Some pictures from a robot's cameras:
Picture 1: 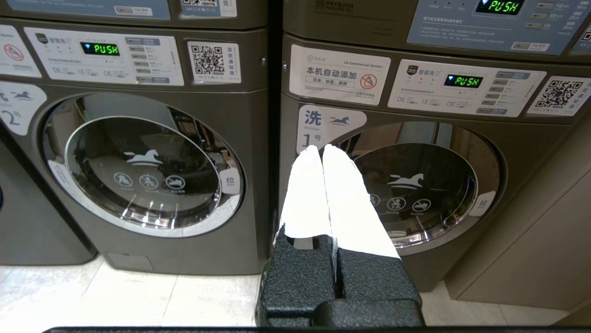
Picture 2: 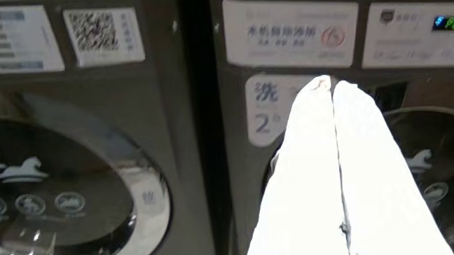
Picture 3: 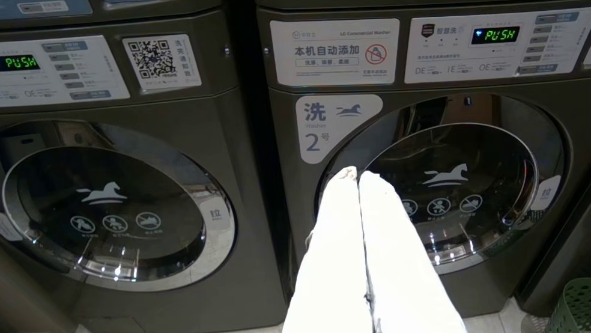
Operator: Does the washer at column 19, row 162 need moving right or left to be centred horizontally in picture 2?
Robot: Right
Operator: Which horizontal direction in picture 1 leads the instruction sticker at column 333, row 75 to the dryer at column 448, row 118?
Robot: Right
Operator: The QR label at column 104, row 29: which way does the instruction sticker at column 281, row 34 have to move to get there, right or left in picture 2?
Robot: Left
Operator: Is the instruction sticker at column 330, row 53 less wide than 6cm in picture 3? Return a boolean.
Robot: False
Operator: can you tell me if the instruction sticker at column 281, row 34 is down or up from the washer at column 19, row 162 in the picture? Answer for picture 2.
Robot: Up
